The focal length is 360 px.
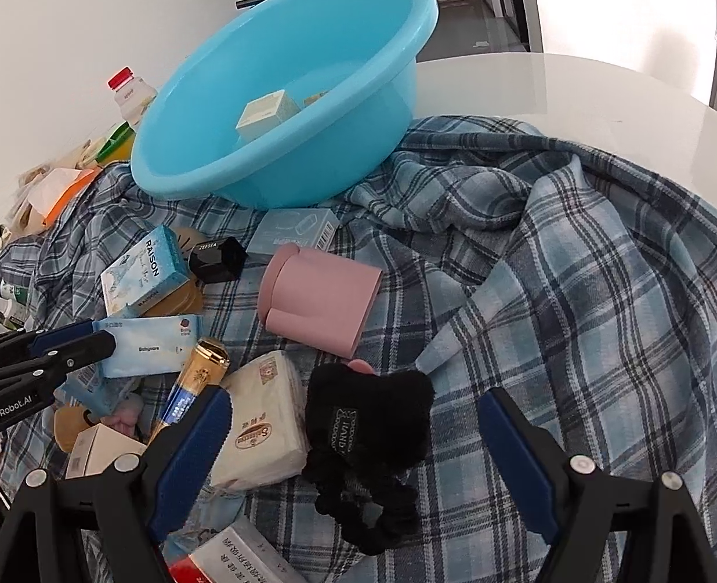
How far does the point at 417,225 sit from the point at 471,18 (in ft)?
11.063

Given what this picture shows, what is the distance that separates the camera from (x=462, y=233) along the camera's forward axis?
0.734 ft

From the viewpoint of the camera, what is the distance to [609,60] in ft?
3.345

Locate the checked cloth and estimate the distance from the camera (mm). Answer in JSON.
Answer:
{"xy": [614, 321], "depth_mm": 151}

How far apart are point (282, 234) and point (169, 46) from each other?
47.36 inches

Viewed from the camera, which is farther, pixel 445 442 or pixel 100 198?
pixel 100 198

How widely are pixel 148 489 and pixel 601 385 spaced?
192 mm

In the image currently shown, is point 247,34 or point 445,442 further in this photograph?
point 247,34

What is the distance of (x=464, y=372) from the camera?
188 millimetres

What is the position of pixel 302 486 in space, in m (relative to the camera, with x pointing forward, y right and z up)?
(0.181, -0.032, -0.112)

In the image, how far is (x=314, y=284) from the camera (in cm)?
21.8

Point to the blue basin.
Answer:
[296,96]

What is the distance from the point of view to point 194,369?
183 mm

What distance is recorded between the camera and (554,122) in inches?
10.85

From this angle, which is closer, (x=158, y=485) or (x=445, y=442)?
(x=158, y=485)

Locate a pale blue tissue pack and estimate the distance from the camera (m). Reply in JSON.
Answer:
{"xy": [153, 348], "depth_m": 0.218}

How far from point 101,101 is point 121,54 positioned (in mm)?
191

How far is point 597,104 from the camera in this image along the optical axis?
0.895ft

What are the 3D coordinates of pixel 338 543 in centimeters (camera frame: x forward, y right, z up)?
(15.5, -1.0, -13.4)

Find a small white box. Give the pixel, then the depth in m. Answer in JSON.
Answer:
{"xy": [265, 115], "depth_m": 0.312}

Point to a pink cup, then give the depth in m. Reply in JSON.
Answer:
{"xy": [318, 305], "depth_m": 0.215}

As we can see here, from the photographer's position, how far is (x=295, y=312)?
21.3 centimetres
